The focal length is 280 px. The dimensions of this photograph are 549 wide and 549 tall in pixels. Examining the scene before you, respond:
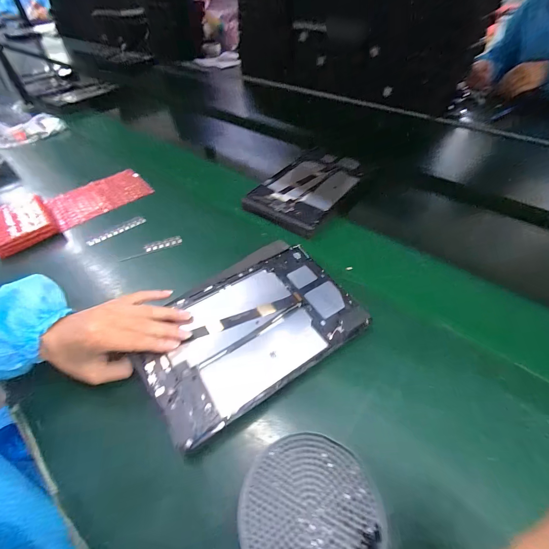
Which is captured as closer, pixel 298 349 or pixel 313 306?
pixel 298 349

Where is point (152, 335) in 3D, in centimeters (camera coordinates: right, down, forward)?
(-12.9, 6.4, 30.0)

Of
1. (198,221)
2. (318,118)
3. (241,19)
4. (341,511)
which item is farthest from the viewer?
(241,19)

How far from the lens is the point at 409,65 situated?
80.5 cm

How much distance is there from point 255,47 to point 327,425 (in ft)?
4.153

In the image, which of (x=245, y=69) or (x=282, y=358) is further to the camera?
(x=245, y=69)

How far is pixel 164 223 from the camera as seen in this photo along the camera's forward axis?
51.4cm

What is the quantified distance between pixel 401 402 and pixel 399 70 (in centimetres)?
91.5

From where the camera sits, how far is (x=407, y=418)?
28.8cm

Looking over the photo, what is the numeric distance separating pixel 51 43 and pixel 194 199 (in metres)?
2.404

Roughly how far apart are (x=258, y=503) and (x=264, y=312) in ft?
0.587

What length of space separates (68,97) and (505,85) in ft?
4.477

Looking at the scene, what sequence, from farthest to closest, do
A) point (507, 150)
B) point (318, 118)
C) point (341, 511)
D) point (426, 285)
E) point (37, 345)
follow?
point (318, 118) → point (507, 150) → point (426, 285) → point (37, 345) → point (341, 511)

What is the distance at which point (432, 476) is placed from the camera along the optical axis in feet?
0.845

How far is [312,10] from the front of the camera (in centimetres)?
106.2

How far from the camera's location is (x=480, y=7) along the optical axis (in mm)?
673

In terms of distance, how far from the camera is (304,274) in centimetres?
37.5

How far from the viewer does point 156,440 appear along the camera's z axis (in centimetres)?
29.3

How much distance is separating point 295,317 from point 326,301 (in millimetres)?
45

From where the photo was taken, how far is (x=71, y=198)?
1.839 ft

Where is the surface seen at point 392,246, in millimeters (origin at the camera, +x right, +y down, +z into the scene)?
(181, -43, 438)

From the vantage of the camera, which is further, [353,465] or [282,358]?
[282,358]

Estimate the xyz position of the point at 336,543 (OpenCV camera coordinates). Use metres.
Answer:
(0.049, 0.214, 0.227)
